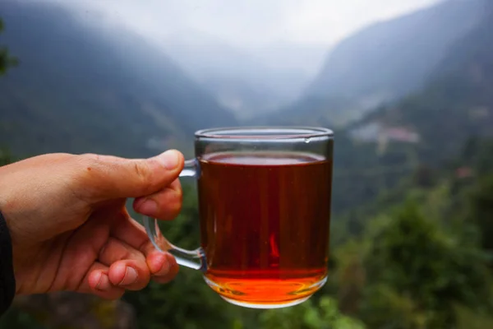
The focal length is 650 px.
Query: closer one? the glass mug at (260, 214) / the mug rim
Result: The glass mug.
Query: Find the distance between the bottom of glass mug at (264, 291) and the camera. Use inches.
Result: 14.1 inches.
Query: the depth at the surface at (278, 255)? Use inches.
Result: 13.8 inches.
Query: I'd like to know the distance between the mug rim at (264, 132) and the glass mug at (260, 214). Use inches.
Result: 2.9 inches.
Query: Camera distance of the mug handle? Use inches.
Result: 15.4 inches.
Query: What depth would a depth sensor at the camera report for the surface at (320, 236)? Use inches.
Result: 14.4 inches.
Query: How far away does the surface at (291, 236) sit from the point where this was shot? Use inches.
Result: 13.9 inches.
